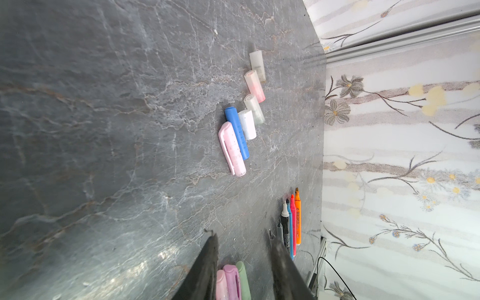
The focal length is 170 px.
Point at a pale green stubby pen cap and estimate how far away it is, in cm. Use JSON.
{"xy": [240, 266], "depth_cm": 19.7}
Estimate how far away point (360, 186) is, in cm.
66.6
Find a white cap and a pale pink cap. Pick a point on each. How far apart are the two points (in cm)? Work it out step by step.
White cap: pixel (245, 116), depth ≈ 18.7 cm
Pale pink cap: pixel (252, 80), depth ≈ 19.9 cm
Difference in the image plane ≈ 4.2 cm
Depth difference = 19.9 − 18.7 = 1.2 cm
Total distance = √(difference in the image plane² + depth difference²) = √(4.2² + 1.2²) = 4.4 cm
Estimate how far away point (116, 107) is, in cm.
9.8
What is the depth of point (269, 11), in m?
0.247
